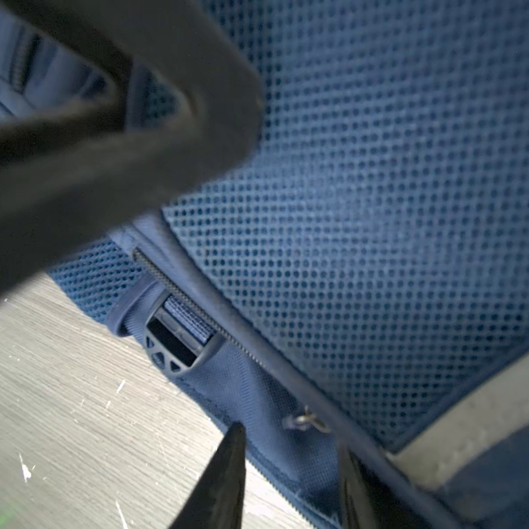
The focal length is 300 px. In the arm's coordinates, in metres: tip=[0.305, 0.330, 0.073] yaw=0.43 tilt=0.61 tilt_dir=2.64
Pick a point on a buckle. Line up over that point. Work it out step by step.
Buckle: at (178, 340)
Going straight down, the gripper lands at: (336, 374)
Gap right in the picture ≈ -0.053 m
Gap up in the picture ≈ 0.022 m
Picture right, in the arm's axes = (cos(yaw), sin(yaw)) = (cos(0.43), sin(0.43)) = (0.909, 0.417)
Picture up, in the arm's axes = (-sin(yaw), cos(yaw)) = (-0.417, 0.909)
Move = gap right × picture right + gap up × picture up = -0.053 × (0.909, 0.417) + 0.022 × (-0.417, 0.909) = (-0.057, -0.002) m
Target = tip + move = (0.305, 0.330) + (-0.057, -0.002) = (0.248, 0.328) m
Distance to move = √((-0.057)² + (-0.002)²) = 0.057 m
Lined up before the move (within 0.02 m)? 0.057 ≥ 0.02, so no
